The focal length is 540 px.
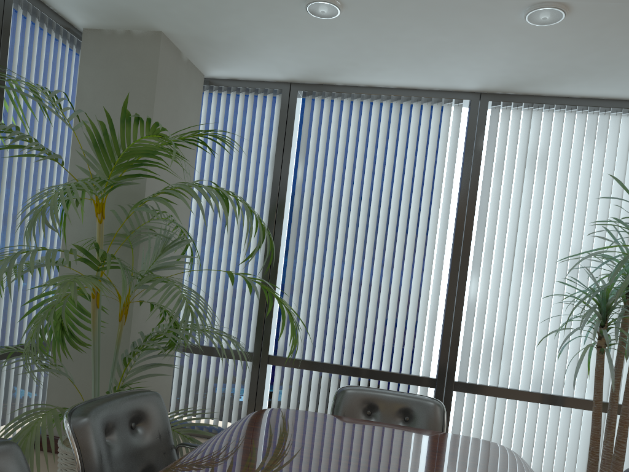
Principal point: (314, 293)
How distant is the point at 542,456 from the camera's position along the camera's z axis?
13.9 feet

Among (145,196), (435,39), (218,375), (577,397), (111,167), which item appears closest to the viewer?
(111,167)

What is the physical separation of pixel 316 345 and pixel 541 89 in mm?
2620

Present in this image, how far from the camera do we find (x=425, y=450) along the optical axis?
245 cm

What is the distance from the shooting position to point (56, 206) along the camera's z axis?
98.4 inches

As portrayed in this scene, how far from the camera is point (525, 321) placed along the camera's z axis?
4.25 m

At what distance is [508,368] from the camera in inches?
168

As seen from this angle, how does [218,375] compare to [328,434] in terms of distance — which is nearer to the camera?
[328,434]

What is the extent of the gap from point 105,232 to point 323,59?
6.54 ft

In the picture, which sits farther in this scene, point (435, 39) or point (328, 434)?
point (435, 39)

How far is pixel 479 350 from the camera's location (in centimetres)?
432

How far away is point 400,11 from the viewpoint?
311cm

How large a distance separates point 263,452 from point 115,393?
2.52 feet

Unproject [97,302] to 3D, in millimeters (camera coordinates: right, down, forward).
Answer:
(-1115, 43, 2781)

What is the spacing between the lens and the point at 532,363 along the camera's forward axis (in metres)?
4.24

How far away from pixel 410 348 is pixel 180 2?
2.95 m

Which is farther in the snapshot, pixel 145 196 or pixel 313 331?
pixel 313 331

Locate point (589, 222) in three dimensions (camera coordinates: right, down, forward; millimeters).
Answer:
(2124, -552, 4186)

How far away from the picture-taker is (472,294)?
4335mm

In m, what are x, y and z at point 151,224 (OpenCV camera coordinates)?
(-1.18, -0.50, 3.92)

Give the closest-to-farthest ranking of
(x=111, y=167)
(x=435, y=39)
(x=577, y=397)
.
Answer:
(x=111, y=167) < (x=435, y=39) < (x=577, y=397)

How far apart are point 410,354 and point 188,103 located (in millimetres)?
2678

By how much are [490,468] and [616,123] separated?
124 inches
